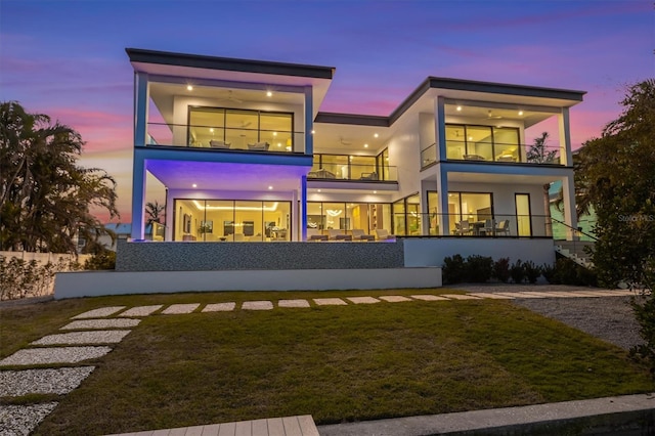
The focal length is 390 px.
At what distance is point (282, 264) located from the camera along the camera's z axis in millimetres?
13234

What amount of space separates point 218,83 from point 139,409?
1290 centimetres

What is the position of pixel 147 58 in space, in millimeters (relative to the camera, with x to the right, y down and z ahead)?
(-6107, -5411, 13203)

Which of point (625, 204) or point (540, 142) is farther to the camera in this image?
point (540, 142)

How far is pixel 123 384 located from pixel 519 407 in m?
4.46

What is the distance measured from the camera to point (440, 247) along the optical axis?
15.0 meters

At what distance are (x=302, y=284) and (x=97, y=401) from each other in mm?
7923

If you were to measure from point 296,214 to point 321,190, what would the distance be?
2274mm

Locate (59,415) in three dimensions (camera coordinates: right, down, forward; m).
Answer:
(-2.62, 1.93, 3.80)

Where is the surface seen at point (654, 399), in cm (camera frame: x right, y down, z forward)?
(371, 206, 441)

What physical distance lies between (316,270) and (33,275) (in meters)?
9.60

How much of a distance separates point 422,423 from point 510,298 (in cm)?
637

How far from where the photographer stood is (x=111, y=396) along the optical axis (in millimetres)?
4195

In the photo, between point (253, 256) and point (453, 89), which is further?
point (453, 89)

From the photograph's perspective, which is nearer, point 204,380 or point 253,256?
point 204,380

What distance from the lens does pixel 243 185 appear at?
707 inches

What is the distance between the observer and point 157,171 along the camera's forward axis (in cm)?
1515

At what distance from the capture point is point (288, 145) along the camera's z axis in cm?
1532

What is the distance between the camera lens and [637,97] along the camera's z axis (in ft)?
35.8

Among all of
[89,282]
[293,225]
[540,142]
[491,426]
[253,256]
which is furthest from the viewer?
[540,142]

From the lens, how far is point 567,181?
1789 centimetres

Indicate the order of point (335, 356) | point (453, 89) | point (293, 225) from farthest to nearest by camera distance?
point (293, 225), point (453, 89), point (335, 356)

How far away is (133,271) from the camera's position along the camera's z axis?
11.4m
